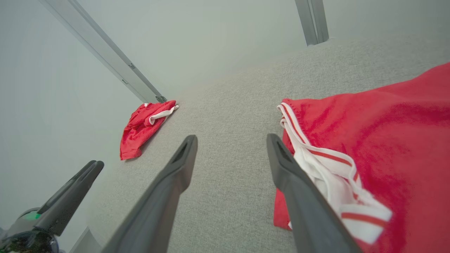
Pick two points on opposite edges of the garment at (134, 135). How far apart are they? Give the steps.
True size ≈ 18.5 cm
Endpoints: (120, 154), (160, 103)
Size in pixels = sqrt((160 - 120)^2 + (154 - 103)^2) = 65 px
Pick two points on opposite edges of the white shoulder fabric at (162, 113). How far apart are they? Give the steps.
True size ≈ 9.2 cm
Endpoints: (149, 121), (178, 105)
Size in pixels = sqrt((178 - 149)^2 + (121 - 105)^2) = 33 px
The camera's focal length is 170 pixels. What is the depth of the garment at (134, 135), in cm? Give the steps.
Distance from the camera = focal length * true size / size in pixels = 170 * 18.5 / 65 = 48.4 cm
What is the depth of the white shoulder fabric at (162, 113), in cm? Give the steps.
Distance from the camera = focal length * true size / size in pixels = 170 * 9.2 / 33 = 47.4 cm
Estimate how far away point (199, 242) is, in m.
0.21
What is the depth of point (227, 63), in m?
0.84
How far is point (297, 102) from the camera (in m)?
0.21
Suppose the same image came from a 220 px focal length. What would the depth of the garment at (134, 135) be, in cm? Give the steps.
Distance from the camera = focal length * true size / size in pixels = 220 * 18.5 / 65 = 62.6 cm
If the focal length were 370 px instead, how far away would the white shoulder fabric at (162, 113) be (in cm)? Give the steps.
Distance from the camera = focal length * true size / size in pixels = 370 * 9.2 / 33 = 103.2 cm
